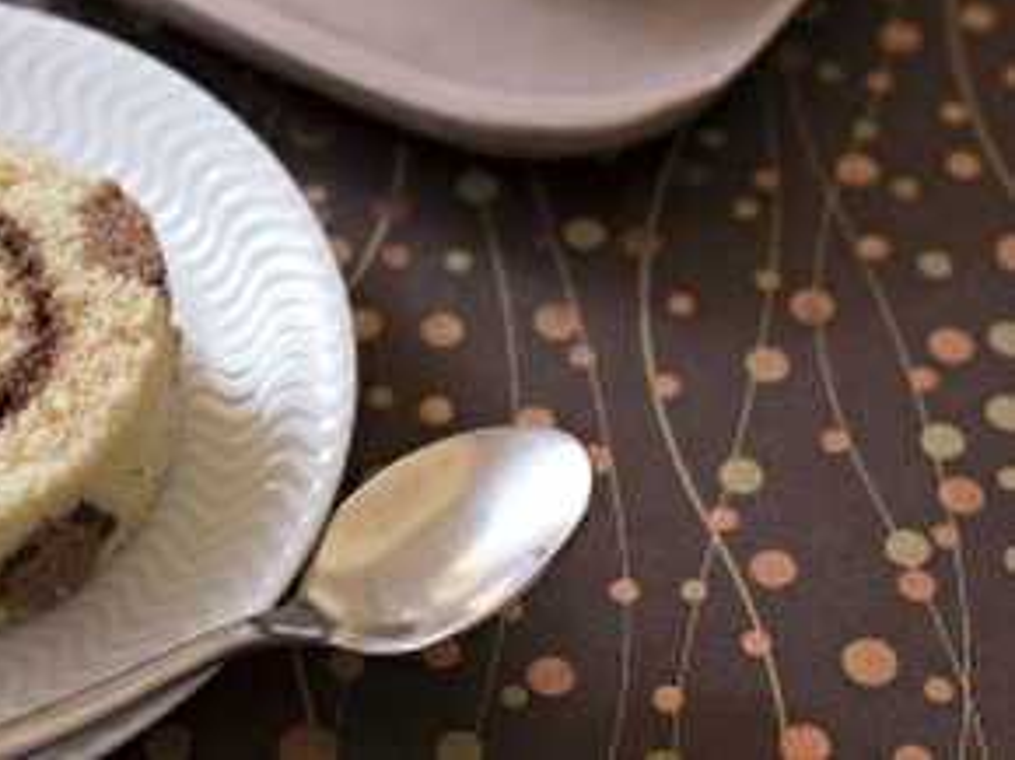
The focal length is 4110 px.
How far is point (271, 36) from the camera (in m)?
0.586
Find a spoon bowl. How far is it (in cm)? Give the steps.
Position in the image: (446, 537)
Endpoints: (281, 611), (582, 450)
Apparent size = sqrt((582 - 281)^2 + (611 - 450)^2) = 341 px
True size: about 4.3 cm
Distance from the camera = focal length * true size / apparent size = 4110 * 4.3 / 341 = 51.8 cm
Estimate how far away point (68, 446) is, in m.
0.505
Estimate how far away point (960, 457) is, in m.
0.538
